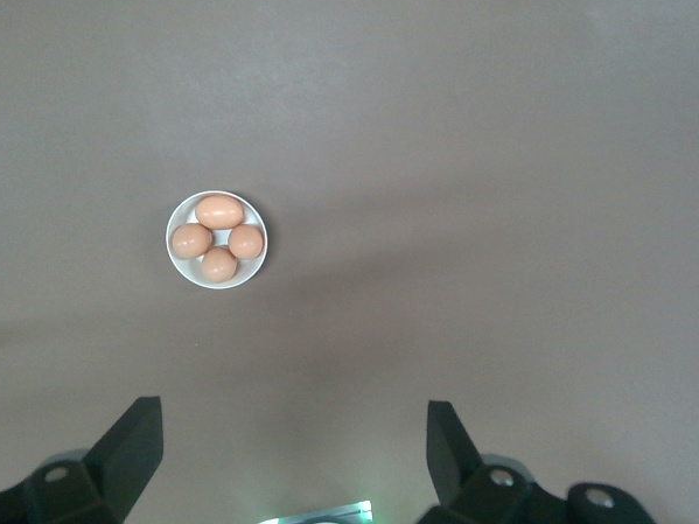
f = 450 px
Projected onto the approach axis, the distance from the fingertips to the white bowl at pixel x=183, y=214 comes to thirty-nine centimetres.
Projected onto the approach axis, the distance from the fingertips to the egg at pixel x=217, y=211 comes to thirty-eight centimetres.
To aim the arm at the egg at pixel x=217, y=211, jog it twelve centimetres to the left and six centimetres up.
